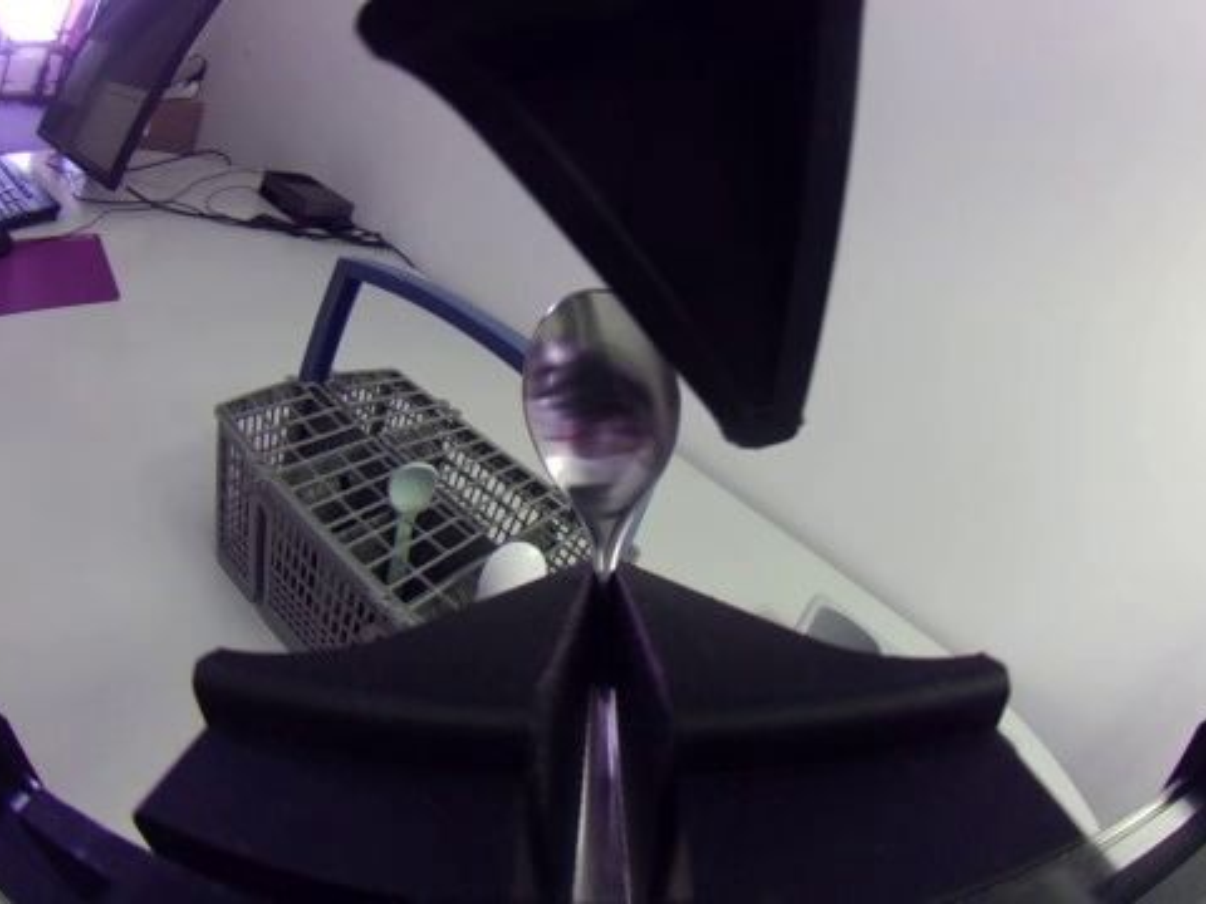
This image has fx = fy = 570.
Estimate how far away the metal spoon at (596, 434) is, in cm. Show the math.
Physical size ≈ 2.6 cm
Edges: (544, 459), (676, 397)
Size in the image = √((676 - 544)² + (459 - 397)²) = 146 px
Depth = focal length × physical size / size in the image = 570 × 2.6 / 146 = 10.2 cm
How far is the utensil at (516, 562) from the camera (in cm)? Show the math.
Physical size ≈ 2.8 cm
Edges: (481, 577), (542, 552)
Size in the image = √((542 - 481)² + (577 - 552)²) = 66 px
Depth = focal length × physical size / size in the image = 570 × 2.8 / 66 = 24.2 cm
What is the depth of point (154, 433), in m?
0.361
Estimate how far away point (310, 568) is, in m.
0.244
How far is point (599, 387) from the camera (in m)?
0.099
